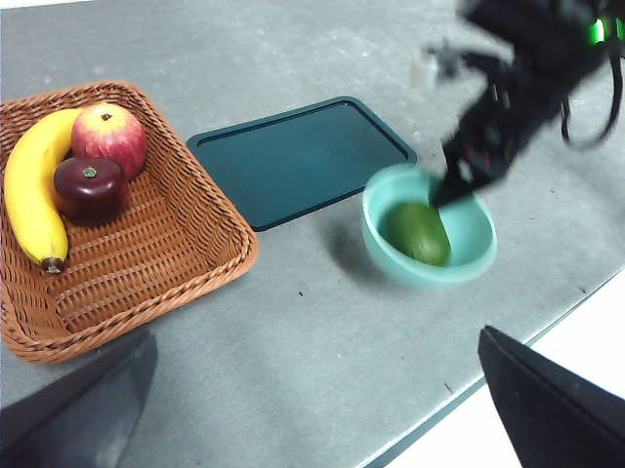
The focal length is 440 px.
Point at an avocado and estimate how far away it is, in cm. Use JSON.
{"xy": [418, 231], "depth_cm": 41.0}
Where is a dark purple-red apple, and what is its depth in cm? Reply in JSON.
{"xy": [91, 184], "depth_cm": 38.7}
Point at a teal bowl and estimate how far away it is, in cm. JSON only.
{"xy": [377, 210], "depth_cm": 42.8}
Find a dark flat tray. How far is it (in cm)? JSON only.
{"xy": [302, 155], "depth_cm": 55.4}
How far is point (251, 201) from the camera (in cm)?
49.0
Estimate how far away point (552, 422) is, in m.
0.089
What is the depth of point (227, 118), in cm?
57.9
